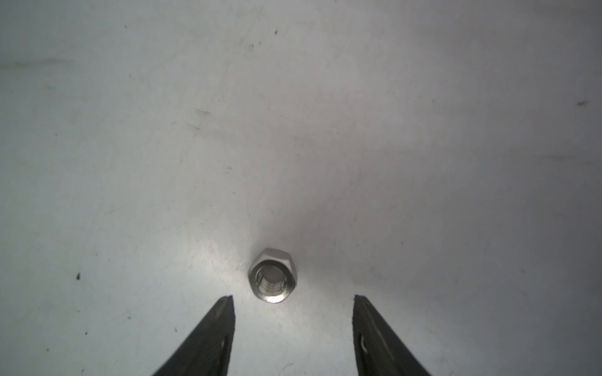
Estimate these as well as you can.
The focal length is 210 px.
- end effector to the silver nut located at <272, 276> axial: 1.3 centimeters
